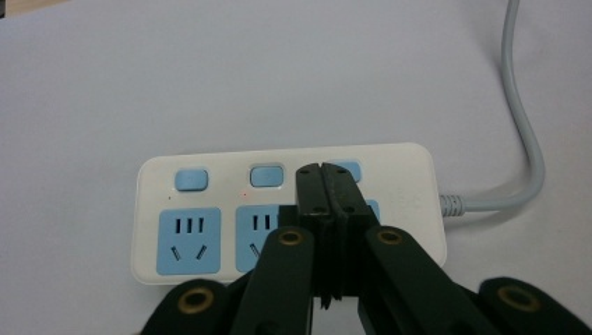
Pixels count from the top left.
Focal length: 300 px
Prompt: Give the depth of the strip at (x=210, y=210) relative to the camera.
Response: Depth: 16.8 cm.

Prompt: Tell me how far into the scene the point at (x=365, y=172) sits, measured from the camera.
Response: Approximately 17.2 cm.

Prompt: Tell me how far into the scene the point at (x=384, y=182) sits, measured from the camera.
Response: Roughly 17.1 cm from the viewpoint.

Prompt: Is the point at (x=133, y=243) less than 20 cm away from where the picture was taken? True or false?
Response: True

